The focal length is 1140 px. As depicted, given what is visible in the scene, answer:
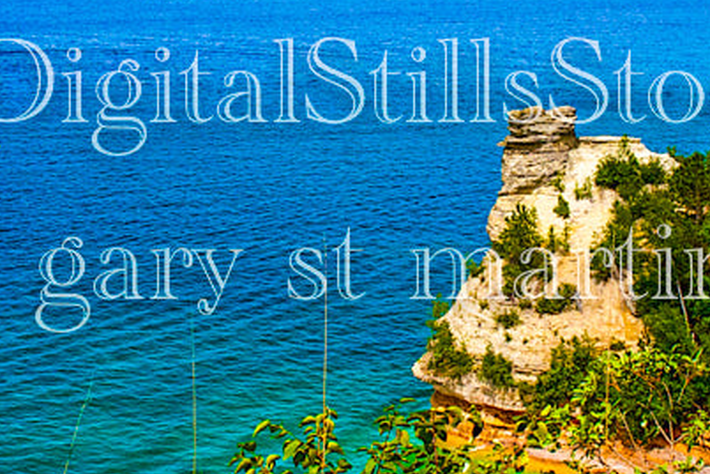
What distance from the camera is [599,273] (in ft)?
108

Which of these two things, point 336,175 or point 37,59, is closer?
point 336,175

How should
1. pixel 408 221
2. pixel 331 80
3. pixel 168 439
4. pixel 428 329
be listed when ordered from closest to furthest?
pixel 168 439
pixel 428 329
pixel 408 221
pixel 331 80

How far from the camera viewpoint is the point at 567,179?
35.9 m

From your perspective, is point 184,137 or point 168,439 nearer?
point 168,439

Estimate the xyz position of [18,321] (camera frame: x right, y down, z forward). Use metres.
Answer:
(-10.96, 2.70, 39.22)

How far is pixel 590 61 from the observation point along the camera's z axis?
2795 inches

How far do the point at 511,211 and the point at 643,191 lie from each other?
4.34 metres

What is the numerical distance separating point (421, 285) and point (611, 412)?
1372 inches

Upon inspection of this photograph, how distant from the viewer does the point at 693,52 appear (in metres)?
73.8

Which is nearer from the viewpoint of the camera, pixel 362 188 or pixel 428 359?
pixel 428 359

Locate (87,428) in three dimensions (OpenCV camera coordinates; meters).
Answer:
(-7.08, 5.09, 31.91)

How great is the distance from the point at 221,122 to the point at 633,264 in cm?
3860

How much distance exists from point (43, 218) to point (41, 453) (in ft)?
64.2

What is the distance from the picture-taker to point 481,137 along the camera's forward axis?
60.7m

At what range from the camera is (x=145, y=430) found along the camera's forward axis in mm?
31883

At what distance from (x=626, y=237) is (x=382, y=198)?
766 inches

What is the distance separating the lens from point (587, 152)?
120 feet

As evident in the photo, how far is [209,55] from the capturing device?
7964 cm

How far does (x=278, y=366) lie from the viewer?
35275 millimetres

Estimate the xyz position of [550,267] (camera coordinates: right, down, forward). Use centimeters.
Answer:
(572, 90, 3311)

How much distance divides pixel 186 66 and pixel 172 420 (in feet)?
154

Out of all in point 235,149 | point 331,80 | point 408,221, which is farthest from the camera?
point 331,80
